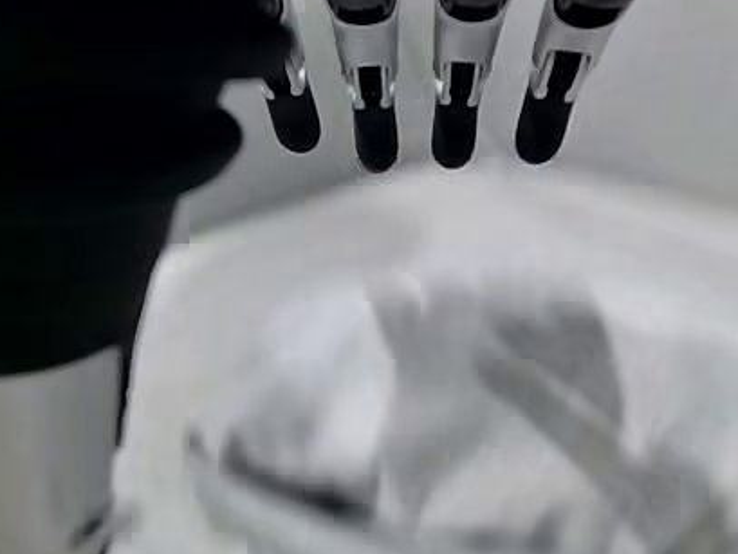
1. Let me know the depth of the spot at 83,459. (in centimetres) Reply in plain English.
The estimated depth of the spot at 83,459 from the camera is 7.2 cm.
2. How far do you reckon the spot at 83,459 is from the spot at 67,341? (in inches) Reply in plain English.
Going straight from the spot at 83,459 to the spot at 67,341 covers 0.7 in.
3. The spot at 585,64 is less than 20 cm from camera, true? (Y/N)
Y
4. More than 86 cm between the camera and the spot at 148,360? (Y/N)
N
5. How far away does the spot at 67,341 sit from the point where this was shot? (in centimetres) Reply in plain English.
The spot at 67,341 has a depth from the camera of 6.4 cm.
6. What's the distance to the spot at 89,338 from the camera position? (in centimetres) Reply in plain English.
In this image, the depth of the spot at 89,338 is roughly 6.5 cm.
